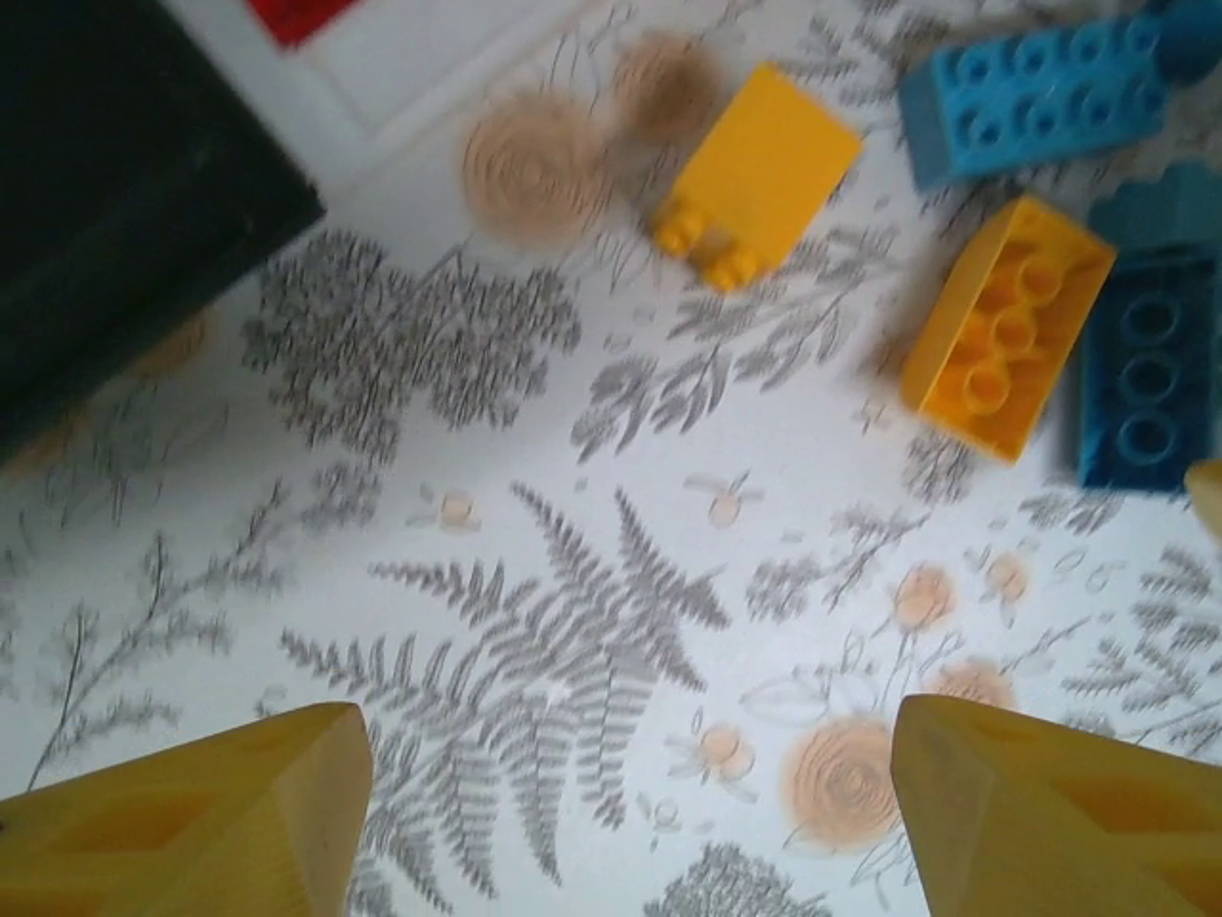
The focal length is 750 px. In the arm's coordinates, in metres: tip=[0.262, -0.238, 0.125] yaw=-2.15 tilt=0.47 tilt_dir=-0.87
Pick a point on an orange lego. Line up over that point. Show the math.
Orange lego: pixel (774, 157)
Going straight down, the gripper lands at: (569, 583)
Error right in the picture ≈ 0.047 m
Error up in the picture ≈ 0.104 m
Picture right, in the arm's axes = (cos(yaw), sin(yaw)) = (cos(-2.15), sin(-2.15)) = (-0.547, -0.837)
Picture up, in the arm's axes = (-sin(yaw), cos(yaw)) = (0.837, -0.547)
Move = error right × picture right + error up × picture up = 0.047 × (-0.547, -0.837) + 0.104 × (0.837, -0.547) = (0.061, -0.096) m
New position = tip + move = (0.262, -0.238) + (0.061, -0.096) = (0.323, -0.334) m
Distance to move = √(0.061² + (-0.096)²) = 0.114 m
Lined up to begin with (within 0.02 m)? 0.114 ≥ 0.02, so no
